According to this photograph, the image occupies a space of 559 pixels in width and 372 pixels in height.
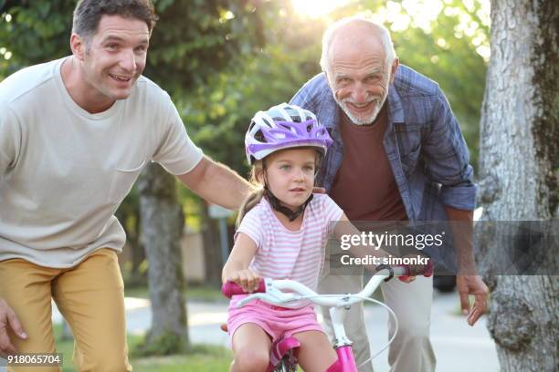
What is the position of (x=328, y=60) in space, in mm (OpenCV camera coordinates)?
(201, -518, 4176)

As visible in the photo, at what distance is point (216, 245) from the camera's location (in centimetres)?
3244

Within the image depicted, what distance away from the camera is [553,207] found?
535cm

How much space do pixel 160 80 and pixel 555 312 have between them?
5.10m

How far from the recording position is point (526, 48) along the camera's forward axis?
5.41 meters

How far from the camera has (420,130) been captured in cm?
439

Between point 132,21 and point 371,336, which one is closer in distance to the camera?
point 132,21

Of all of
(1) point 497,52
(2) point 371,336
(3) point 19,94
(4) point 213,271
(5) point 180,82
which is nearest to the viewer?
(3) point 19,94

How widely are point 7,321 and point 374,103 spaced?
1679 mm

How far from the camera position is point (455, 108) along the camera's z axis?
1961 cm

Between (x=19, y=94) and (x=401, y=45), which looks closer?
(x=19, y=94)

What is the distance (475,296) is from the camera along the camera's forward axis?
4.54m

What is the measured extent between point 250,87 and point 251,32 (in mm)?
3769

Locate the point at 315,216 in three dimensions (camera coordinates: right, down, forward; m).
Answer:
(0.14, 0.12, 3.95)

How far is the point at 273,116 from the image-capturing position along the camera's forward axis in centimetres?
391

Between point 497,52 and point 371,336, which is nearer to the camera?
point 497,52

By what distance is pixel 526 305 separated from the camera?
5242mm

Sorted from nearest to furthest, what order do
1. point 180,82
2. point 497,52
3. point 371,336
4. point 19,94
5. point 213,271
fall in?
point 19,94, point 497,52, point 180,82, point 371,336, point 213,271

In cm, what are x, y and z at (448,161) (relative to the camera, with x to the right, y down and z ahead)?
(75, -11, 452)

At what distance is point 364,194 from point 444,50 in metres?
14.7

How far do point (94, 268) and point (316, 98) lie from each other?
1208 millimetres

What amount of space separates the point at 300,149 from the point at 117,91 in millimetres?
757

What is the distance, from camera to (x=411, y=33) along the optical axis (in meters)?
18.0
